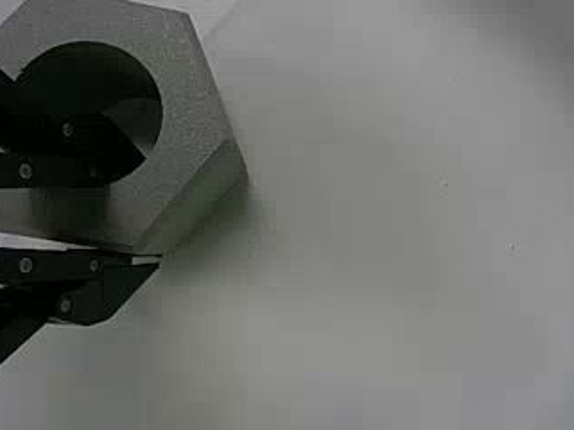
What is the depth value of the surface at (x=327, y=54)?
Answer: around 21.0 centimeters
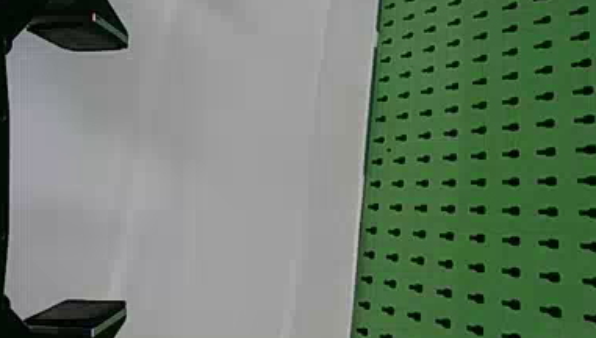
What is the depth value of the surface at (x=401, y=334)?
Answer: around 61.0 centimeters
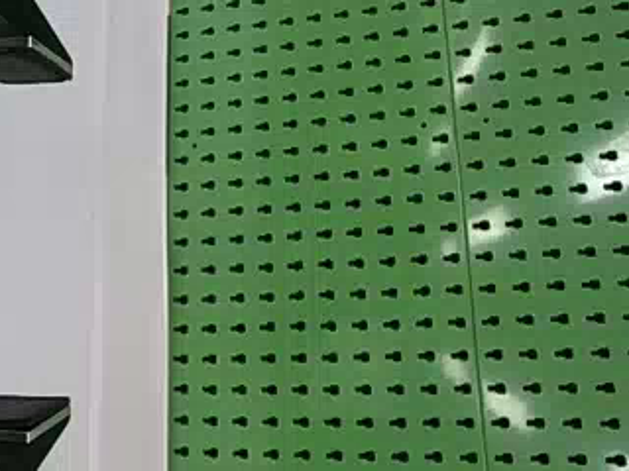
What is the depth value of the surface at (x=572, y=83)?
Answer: around 72.0 centimeters
